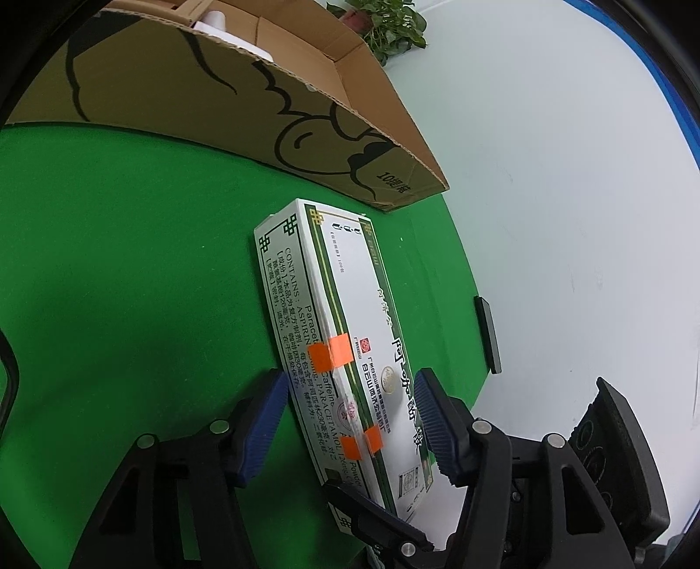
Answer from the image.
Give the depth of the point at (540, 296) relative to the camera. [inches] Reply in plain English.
From the viewpoint of this photo, the point at (540, 296) is 21.5 in away.
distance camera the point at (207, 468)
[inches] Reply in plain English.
The point at (207, 468) lies at roughly 2.1 in from the camera.
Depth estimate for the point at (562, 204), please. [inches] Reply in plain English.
The range from the camera to the point at (562, 204) is 18.9 in.
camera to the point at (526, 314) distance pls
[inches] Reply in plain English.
The point at (526, 314) appears at a camera distance of 22.6 in.
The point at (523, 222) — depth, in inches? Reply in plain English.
The point at (523, 222) sits 21.4 in from the camera.
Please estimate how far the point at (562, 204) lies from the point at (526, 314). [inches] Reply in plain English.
Measured in 3D, the distance from the point at (562, 204) to the point at (526, 314) is 11.9 in.
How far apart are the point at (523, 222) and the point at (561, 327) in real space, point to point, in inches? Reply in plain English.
The straight-line distance between the point at (523, 222) and the point at (561, 327) is 11.1 in.
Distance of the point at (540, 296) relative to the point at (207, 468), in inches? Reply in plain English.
The distance of the point at (207, 468) from the point at (540, 296) is about 28.1 in.
